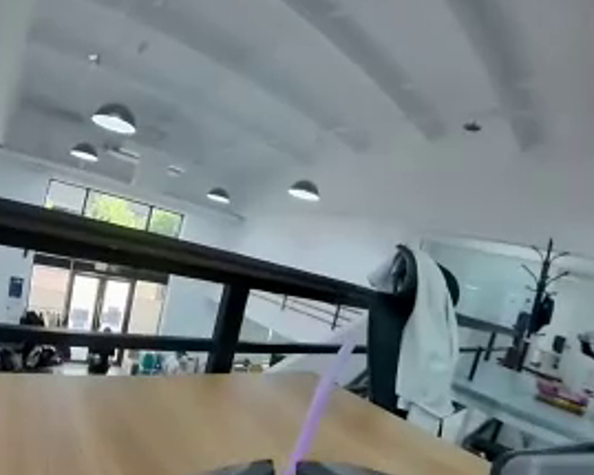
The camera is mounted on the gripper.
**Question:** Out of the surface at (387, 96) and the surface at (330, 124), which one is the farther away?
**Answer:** surface at (330, 124)

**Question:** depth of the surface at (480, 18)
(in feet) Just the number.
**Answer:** 9.3

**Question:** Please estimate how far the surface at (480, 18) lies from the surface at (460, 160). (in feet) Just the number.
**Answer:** 8.5

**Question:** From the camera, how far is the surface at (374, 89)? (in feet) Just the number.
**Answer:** 15.1

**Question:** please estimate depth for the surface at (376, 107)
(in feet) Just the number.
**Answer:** 16.4

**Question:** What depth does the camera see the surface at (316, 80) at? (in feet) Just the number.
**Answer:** 15.3

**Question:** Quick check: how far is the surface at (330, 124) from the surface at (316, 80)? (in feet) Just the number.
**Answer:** 3.3

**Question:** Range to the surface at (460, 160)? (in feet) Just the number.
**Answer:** 16.8

